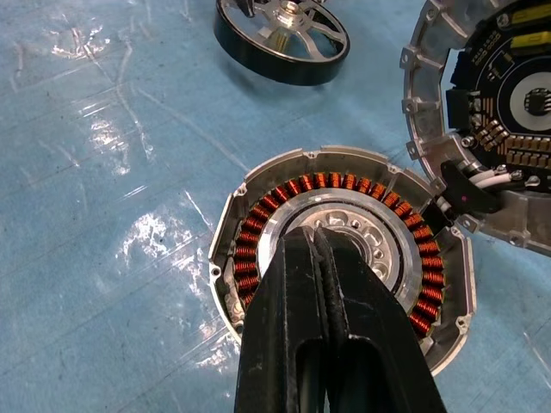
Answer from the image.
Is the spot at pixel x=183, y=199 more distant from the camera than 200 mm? No.
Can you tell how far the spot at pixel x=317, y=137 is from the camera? 193 mm.
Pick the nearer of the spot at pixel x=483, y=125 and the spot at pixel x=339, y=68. The spot at pixel x=483, y=125.
